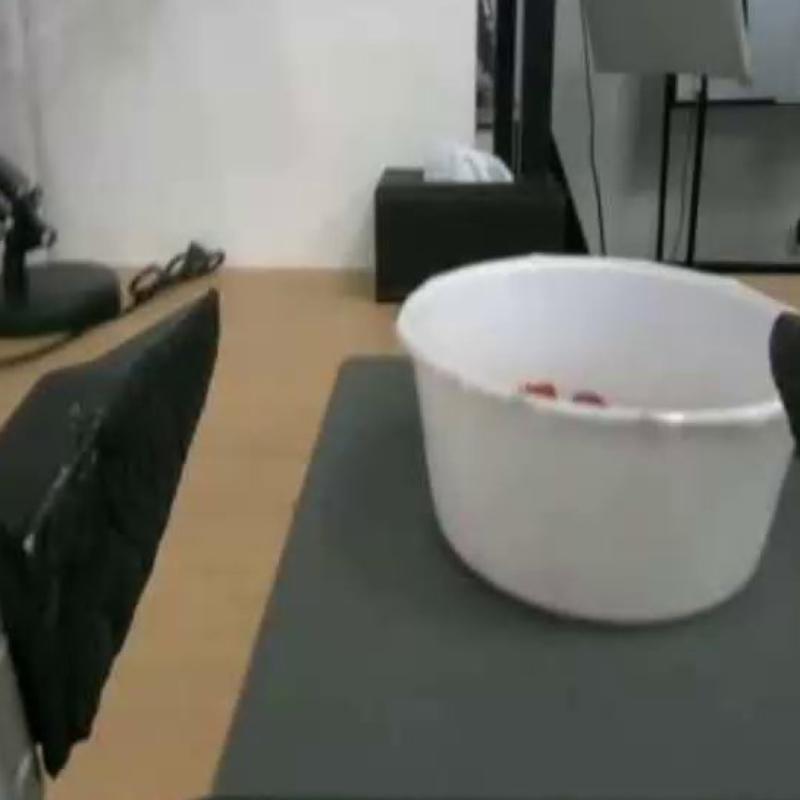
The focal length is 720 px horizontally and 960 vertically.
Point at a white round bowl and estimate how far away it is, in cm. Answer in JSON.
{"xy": [626, 513], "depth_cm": 32.6}
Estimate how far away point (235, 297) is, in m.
0.792
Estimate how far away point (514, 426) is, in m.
0.330
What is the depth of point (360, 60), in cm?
84.4
